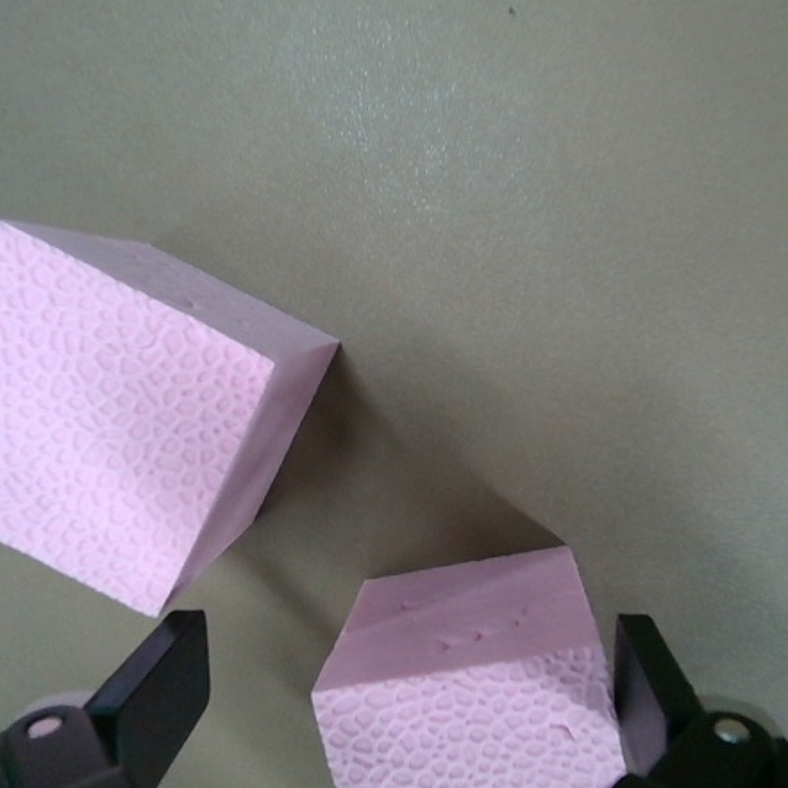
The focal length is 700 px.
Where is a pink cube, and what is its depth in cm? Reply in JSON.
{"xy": [461, 697], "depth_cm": 13.8}
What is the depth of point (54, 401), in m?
0.133
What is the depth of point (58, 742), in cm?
10.0
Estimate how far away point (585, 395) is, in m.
0.192
